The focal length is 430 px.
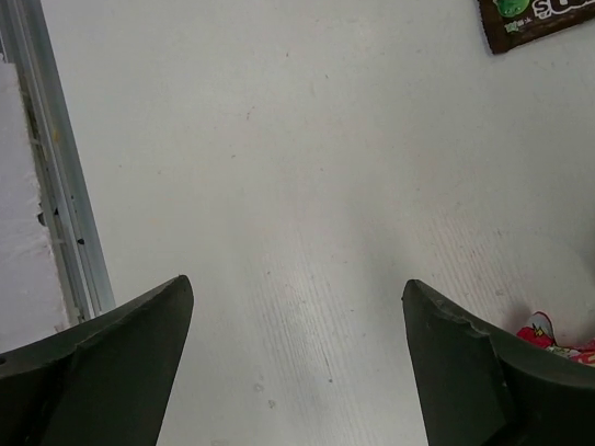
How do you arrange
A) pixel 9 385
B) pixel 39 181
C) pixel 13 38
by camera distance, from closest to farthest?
pixel 9 385, pixel 39 181, pixel 13 38

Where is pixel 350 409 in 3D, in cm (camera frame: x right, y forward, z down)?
(3.7, 29.5, 13.1)

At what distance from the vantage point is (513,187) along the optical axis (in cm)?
28.5

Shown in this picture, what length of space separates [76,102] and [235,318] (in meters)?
0.240

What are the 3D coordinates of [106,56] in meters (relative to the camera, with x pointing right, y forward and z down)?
(-0.166, 0.385, -0.145)

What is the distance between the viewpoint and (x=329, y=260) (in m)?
0.312

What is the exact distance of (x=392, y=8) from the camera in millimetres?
322

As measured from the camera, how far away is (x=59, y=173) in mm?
385

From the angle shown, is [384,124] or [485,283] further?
[384,124]

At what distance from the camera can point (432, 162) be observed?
0.301m

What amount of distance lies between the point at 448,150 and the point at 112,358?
26.6cm

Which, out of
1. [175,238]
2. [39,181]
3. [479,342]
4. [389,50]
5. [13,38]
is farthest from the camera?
[13,38]

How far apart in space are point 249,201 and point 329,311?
0.104 metres

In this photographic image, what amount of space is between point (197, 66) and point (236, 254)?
0.159m

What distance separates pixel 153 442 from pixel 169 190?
262mm

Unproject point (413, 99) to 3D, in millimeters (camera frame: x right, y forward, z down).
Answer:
(84, 310, -89)

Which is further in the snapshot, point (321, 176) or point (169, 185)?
point (169, 185)

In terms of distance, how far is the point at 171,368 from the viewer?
12.9 centimetres

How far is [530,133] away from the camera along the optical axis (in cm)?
28.6

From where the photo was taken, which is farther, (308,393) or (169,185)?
(169,185)

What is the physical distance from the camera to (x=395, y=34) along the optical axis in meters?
0.319

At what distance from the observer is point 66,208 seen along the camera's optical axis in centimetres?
37.9

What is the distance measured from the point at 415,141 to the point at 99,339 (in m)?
0.263
